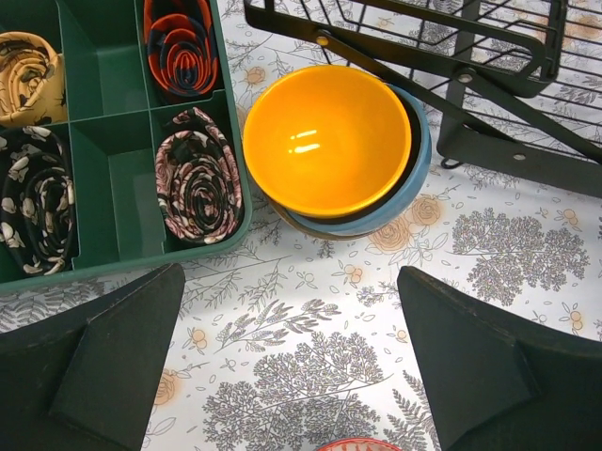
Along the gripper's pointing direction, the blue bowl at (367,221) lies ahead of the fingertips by 3 inches.
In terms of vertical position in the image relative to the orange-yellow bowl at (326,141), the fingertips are further down.
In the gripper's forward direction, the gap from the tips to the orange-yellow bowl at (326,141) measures 6 inches.
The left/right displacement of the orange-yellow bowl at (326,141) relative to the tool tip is 1 inch to the right.
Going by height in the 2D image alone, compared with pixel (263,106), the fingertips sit lower.
